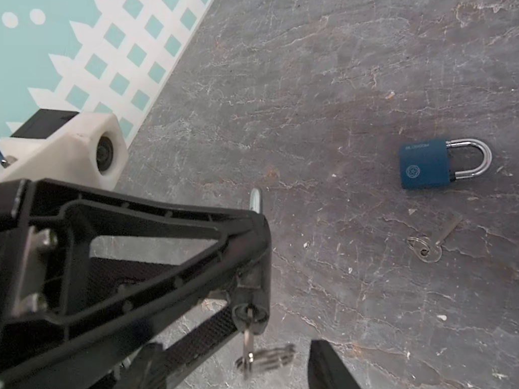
From the wrist camera's view, on which side of the gripper, right or left, could another object sit without sharing the loose key near x=430, y=244's side? Answer: left
To fix the centring error on the loose key near x=430, y=244, should the camera be rotated right or left? Answer: right
